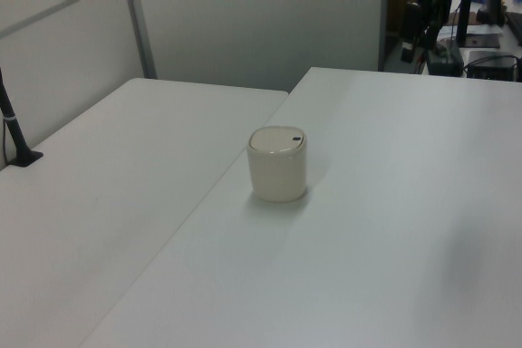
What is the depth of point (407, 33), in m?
0.939
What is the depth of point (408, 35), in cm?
93.8
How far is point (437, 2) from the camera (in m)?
0.959
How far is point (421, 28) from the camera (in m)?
0.948
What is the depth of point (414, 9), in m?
0.916
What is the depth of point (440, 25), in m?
1.017
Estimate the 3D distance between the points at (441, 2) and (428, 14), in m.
0.051
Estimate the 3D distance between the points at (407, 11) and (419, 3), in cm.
3.0
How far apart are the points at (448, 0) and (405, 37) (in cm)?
13.7
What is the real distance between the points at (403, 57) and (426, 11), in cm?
8.3
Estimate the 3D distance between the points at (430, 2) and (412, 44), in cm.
7.3
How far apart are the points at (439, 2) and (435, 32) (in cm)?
6.6
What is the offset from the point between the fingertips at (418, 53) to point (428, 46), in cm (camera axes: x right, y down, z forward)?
2.6, -2.2, 2.7
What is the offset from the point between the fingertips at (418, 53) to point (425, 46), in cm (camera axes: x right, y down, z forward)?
2.1, -2.3, 3.0
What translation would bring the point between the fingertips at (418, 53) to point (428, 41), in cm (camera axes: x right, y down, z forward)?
2.4, -3.0, 2.2
